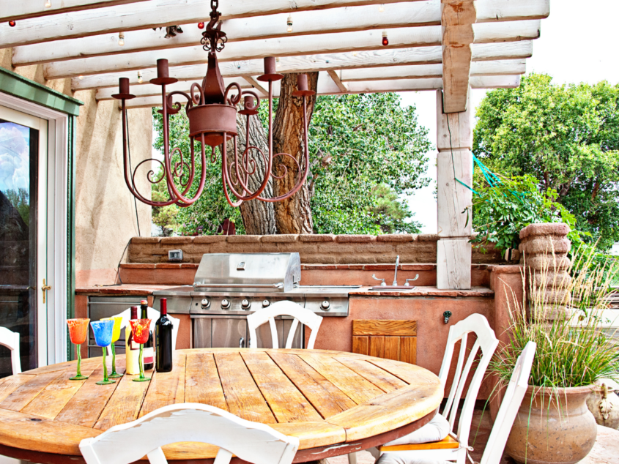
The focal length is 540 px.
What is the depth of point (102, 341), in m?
1.861
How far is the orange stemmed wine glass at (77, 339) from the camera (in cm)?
186.5
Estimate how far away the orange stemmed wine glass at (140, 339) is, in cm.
189.8
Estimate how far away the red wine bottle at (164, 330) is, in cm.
207.4
